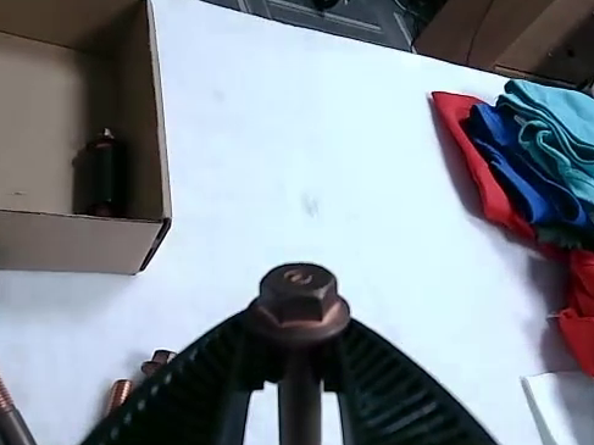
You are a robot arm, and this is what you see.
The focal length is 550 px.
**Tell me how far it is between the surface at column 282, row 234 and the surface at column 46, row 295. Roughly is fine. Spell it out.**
six inches

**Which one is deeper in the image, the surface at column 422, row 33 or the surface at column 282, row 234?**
the surface at column 422, row 33

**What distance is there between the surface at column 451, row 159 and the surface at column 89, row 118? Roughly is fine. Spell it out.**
twelve inches

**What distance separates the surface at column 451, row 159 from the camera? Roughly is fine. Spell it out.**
nineteen inches

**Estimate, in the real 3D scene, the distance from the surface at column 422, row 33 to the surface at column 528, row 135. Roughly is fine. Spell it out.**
seventy-five inches

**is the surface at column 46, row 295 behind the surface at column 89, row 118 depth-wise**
no

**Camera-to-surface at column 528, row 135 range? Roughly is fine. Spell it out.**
eighteen inches

